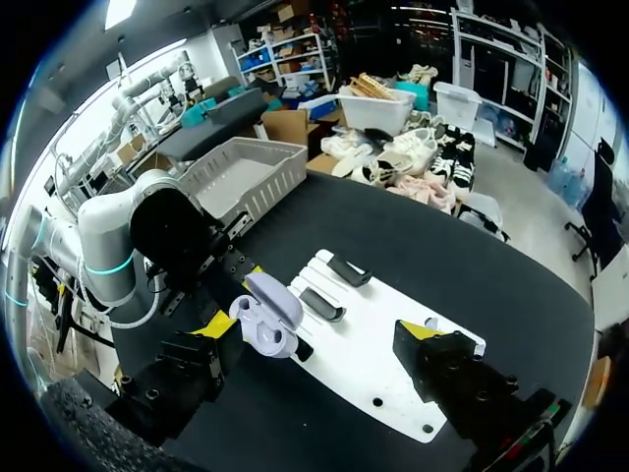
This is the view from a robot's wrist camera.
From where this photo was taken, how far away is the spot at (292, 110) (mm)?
1270 millimeters
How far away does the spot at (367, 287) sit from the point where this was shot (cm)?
28.5 centimeters
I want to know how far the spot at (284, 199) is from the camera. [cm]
44.7 centimeters
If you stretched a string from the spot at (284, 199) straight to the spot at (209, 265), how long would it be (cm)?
30.0 centimeters
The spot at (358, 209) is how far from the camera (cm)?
38.5 centimeters
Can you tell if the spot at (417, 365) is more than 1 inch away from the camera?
yes
